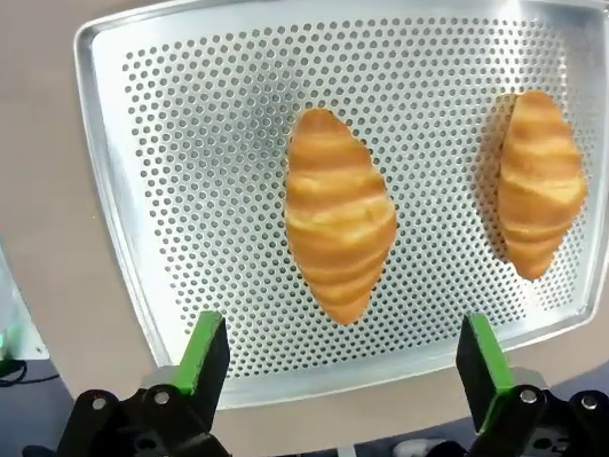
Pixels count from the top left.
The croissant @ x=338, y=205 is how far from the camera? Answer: Roughly 23.3 cm
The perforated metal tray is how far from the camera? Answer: Roughly 23.9 cm
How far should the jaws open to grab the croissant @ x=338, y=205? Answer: Roughly 6.7 cm
